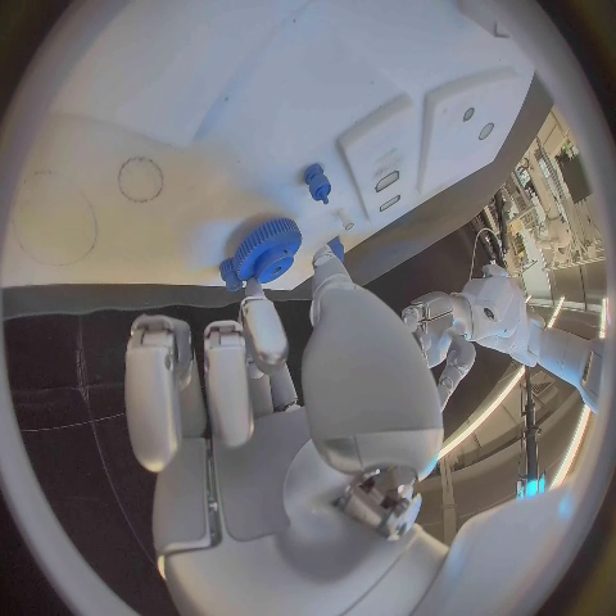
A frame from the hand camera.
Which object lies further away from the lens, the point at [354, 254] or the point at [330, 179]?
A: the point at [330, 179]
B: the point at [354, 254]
B
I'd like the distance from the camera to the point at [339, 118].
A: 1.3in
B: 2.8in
B
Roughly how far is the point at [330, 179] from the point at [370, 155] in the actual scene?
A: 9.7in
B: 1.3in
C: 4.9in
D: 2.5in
B
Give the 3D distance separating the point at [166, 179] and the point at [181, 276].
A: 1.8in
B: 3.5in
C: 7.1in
B
